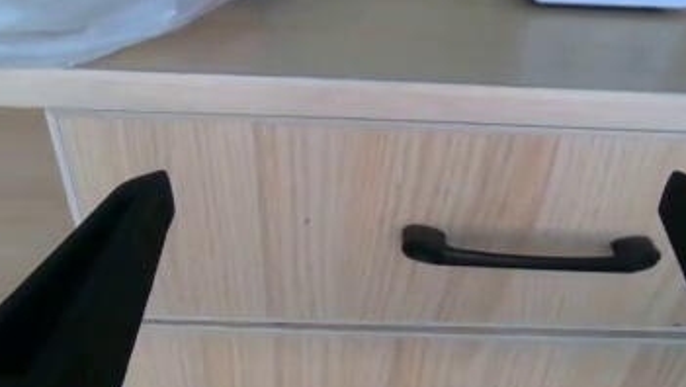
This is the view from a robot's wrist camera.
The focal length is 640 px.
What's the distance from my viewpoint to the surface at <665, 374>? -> Around 38.2 centimeters.
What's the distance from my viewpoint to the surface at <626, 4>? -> Around 34.0 centimeters.
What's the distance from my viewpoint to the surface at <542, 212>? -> Around 30.5 centimeters.
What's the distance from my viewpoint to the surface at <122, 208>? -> Around 11.3 centimeters.
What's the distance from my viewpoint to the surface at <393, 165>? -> Around 28.7 centimeters.
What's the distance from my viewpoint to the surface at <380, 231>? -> Around 31.1 centimeters.
